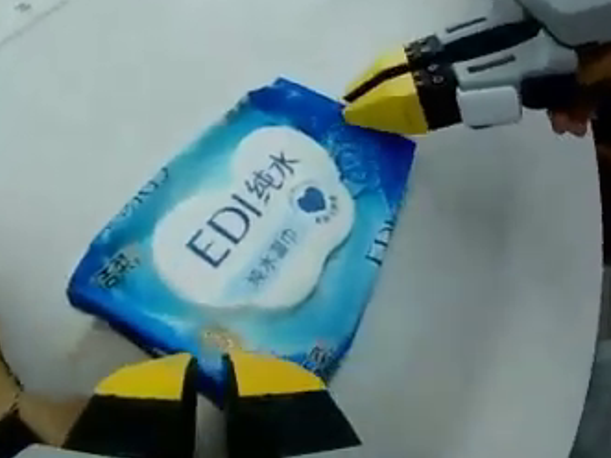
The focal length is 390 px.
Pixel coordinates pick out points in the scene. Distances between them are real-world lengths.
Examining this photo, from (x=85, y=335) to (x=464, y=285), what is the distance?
222 mm

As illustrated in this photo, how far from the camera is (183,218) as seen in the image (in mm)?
169

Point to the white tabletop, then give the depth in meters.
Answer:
(32, 37), 0.245 meters

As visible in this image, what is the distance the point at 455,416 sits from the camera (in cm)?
19.8

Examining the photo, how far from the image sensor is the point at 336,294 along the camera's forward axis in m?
0.18

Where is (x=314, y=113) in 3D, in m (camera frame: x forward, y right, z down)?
(0.219, 0.007, -0.066)

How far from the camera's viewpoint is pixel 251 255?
0.17m

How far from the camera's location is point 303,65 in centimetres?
29.4

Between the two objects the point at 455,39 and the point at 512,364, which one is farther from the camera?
the point at 512,364

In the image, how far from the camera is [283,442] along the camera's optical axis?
6.7 centimetres

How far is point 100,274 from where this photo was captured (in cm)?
14.6

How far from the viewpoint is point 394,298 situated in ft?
0.73

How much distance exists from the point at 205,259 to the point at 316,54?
0.720 ft

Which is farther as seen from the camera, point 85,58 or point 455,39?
point 85,58

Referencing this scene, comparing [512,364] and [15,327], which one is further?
[512,364]

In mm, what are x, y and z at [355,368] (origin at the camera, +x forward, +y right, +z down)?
(198, 29, 73)

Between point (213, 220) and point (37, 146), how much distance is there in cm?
14.0

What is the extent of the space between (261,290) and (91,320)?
89 millimetres
